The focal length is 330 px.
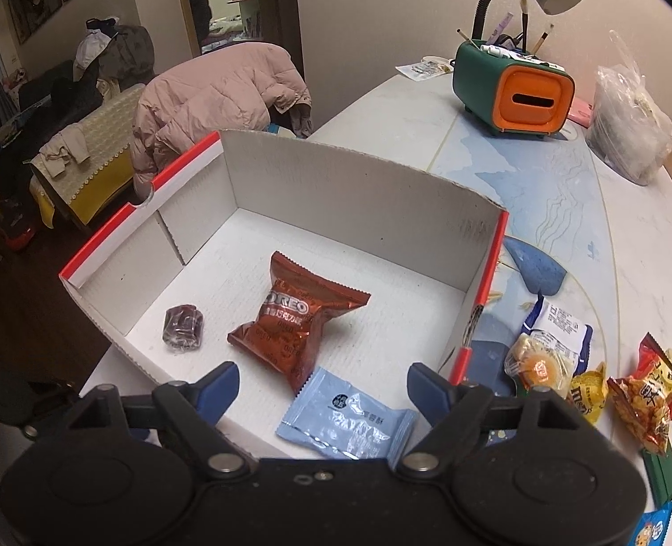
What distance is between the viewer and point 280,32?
210.1 centimetres

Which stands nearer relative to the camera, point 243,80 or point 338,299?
point 338,299

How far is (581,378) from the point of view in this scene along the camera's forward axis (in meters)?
0.217

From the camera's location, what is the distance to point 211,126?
759mm

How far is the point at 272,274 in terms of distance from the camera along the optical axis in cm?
25.4

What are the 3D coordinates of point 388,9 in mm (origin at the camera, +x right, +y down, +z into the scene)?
(169, -828, 781)

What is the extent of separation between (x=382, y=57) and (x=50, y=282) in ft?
5.591

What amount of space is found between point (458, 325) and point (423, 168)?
0.259 metres

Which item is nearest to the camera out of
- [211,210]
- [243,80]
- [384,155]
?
[211,210]

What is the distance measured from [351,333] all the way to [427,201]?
12.6cm

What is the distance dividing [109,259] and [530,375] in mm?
357

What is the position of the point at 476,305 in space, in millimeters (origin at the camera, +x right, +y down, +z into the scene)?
(78, 17, 172)

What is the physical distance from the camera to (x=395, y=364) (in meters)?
0.260

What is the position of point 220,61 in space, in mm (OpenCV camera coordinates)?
(-336, -635, 795)

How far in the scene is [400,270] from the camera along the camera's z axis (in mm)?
316

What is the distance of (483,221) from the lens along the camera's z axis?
0.234 meters

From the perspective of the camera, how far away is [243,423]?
0.755ft

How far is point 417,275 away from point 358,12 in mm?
1000

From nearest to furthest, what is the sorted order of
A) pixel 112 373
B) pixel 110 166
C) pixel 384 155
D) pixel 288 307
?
pixel 288 307 → pixel 112 373 → pixel 384 155 → pixel 110 166

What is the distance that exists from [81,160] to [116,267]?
4.659 ft

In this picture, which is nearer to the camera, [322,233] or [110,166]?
[322,233]

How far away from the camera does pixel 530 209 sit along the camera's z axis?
0.377 m

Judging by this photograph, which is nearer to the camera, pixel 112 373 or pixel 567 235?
pixel 112 373
